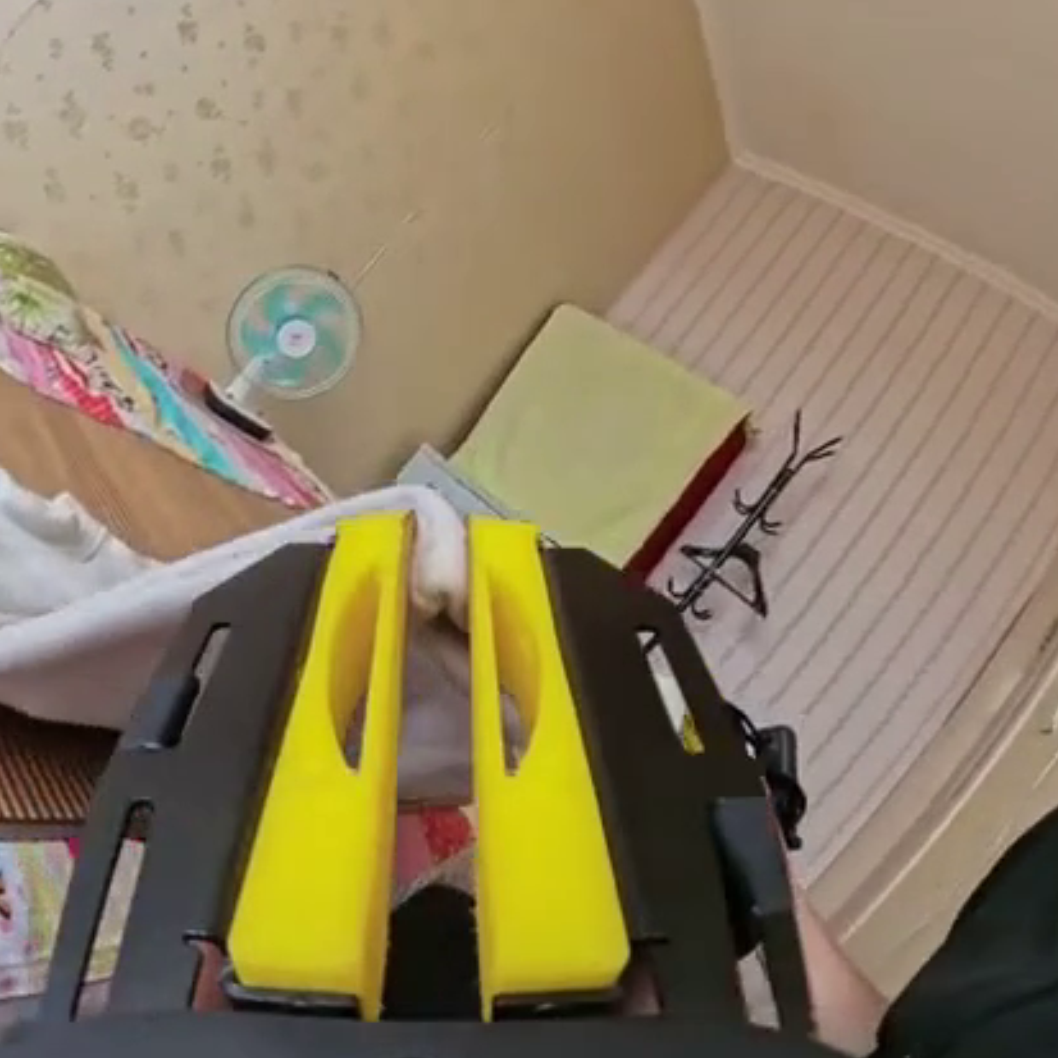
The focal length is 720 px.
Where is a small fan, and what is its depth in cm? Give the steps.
Pixel: (298, 334)
Edges: (289, 399), (298, 268)
Apparent size = √((298 − 289)² + (399 − 268)²) = 131 px
Actual size ≈ 38.6 cm
Depth = focal length × actual size ÷ apparent size = 720 × 38.6 ÷ 131 = 212.2 cm
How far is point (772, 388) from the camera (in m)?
3.028
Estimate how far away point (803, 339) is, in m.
3.024
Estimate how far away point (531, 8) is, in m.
2.138
